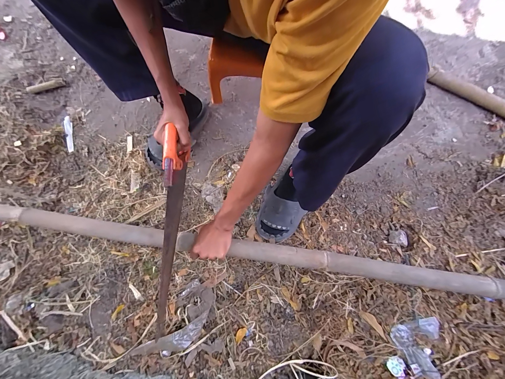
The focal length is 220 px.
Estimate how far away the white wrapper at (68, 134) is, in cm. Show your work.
Endpoints: (66, 116), (72, 152)
True size ≈ 14.1 cm
Size in the image = √((72 − 66)² + (152 − 116)²) = 36 px
Depth = focal length × true size ÷ size in the image = 220 × 14.1 ÷ 36 = 86.2 cm
